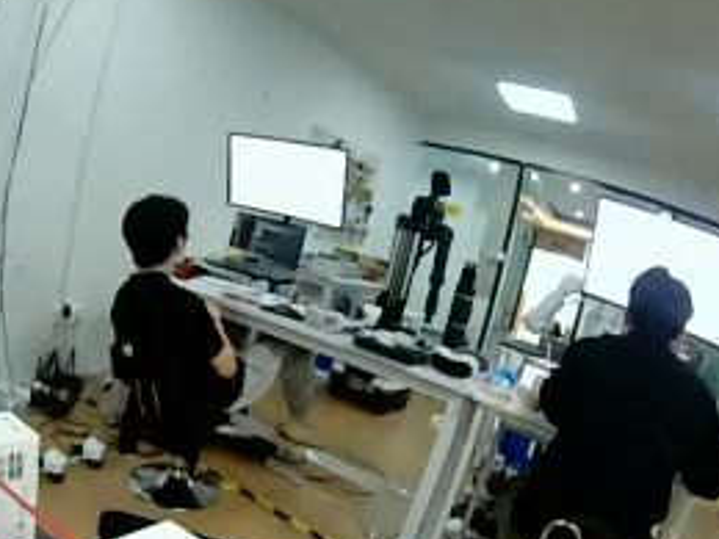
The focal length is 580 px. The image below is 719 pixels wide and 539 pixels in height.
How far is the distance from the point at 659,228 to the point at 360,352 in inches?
44.53

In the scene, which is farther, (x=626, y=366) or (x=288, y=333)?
(x=288, y=333)

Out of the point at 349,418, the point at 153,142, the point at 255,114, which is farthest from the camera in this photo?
the point at 255,114

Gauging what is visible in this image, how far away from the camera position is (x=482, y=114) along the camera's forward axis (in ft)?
18.418

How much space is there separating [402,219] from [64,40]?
2547 mm

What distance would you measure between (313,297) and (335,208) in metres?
0.396

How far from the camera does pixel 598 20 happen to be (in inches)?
114.41

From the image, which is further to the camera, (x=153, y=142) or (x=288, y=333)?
(x=153, y=142)

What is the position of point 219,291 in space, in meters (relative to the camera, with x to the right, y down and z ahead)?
(-0.542, 0.082, 2.237)

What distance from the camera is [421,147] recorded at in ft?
20.699

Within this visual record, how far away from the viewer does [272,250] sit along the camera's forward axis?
2666 mm

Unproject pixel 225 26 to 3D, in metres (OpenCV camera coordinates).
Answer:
(-0.759, -1.608, 3.488)

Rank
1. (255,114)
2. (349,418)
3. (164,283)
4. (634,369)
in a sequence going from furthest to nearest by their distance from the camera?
(255,114) → (349,418) → (164,283) → (634,369)

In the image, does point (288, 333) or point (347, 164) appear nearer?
point (288, 333)

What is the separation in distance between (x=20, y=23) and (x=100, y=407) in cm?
197.0

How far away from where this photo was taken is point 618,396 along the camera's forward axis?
1.296m

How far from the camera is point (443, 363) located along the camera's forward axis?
1820 mm

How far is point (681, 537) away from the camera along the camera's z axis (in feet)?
10.173

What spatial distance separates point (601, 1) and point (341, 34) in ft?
7.161

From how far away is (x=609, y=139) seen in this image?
4.917 m

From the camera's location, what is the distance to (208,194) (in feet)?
12.065

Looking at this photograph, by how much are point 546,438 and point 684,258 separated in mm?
810

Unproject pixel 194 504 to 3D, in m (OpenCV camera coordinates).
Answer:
(-0.613, 0.886, 2.014)
